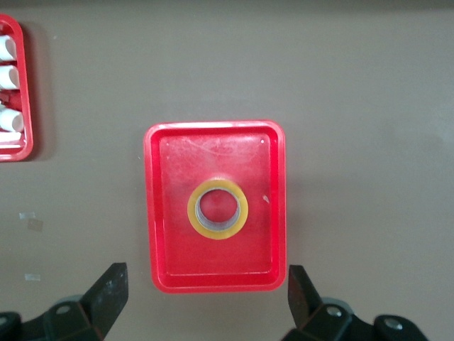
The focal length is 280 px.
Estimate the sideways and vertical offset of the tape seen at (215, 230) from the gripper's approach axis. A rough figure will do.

0.01 m left, 0.09 m down

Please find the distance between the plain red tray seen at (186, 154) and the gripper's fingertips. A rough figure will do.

0.40 m

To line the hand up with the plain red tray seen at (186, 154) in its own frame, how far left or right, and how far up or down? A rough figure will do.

0.07 m left, 0.05 m up

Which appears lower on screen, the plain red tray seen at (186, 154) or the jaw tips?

the jaw tips

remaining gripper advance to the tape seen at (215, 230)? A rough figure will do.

0.34 m

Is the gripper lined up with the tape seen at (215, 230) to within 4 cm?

no

